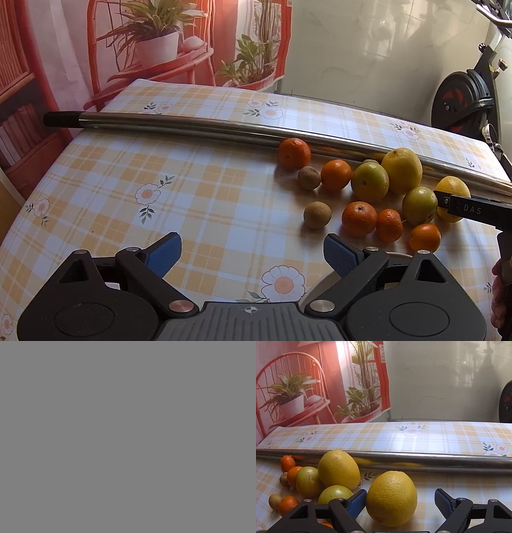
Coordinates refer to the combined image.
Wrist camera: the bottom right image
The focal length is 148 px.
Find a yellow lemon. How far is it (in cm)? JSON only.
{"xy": [391, 498], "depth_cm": 11.3}
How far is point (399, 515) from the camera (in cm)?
11.5
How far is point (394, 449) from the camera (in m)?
0.259
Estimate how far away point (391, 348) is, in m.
0.912
